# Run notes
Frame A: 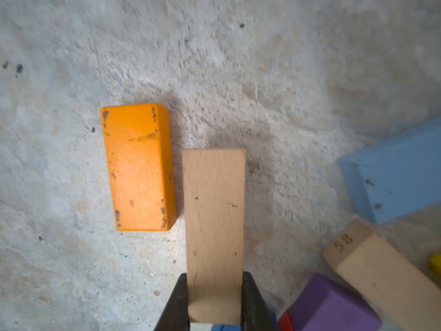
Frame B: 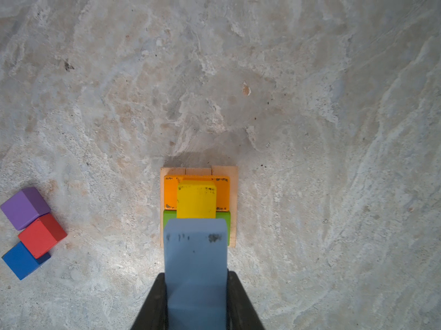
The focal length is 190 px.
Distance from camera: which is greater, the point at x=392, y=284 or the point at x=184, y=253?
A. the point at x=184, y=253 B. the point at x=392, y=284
B.
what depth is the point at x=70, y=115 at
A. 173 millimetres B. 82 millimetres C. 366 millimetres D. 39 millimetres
A.
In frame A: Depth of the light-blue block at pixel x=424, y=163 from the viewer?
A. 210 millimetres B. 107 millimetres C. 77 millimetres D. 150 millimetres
C.
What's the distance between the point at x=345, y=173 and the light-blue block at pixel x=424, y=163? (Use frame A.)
26 millimetres
